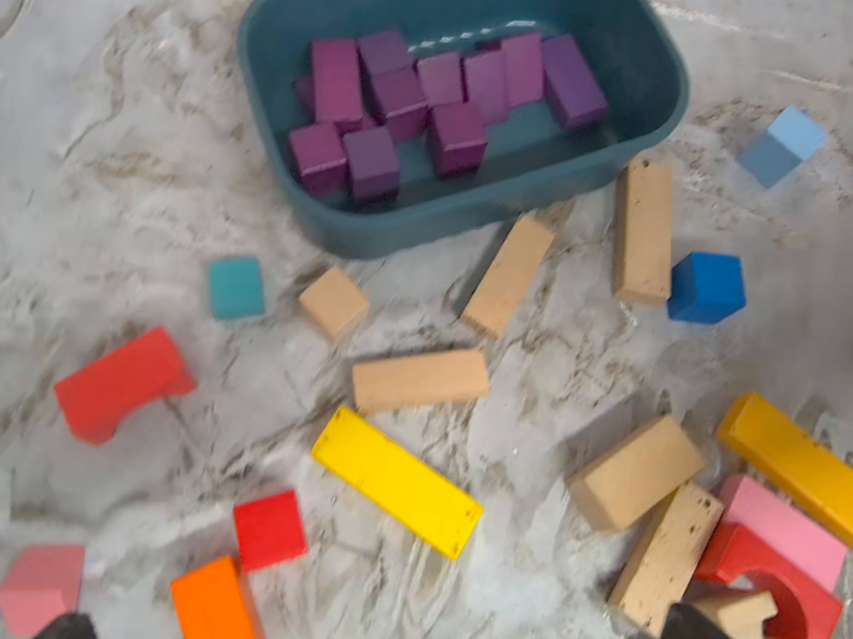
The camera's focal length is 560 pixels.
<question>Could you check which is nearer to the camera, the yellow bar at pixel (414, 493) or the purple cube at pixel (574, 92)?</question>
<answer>the yellow bar</answer>
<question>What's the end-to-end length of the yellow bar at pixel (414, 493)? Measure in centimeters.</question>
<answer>8.9 cm</answer>
